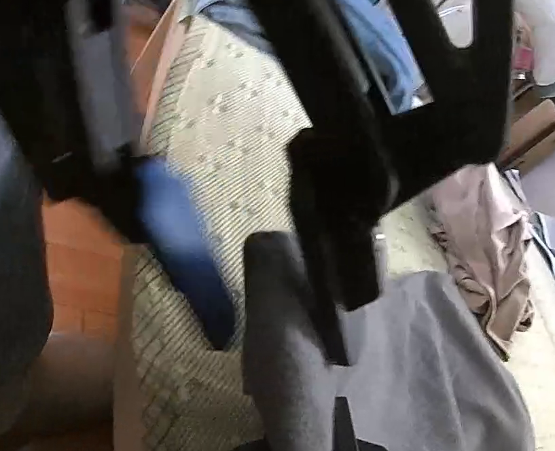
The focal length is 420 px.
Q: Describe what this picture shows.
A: A black gripper is held over a grey piece of cloth on a cream patterned surface, with other clothes lying around it.
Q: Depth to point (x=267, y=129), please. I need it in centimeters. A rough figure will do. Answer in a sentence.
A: The camera sees point (x=267, y=129) at a depth of 37 centimeters.
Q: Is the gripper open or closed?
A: The gripper is open.
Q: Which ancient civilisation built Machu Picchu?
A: The Inca
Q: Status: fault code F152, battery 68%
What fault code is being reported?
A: The fault code is F152.
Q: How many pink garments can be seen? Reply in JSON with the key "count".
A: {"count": 1}
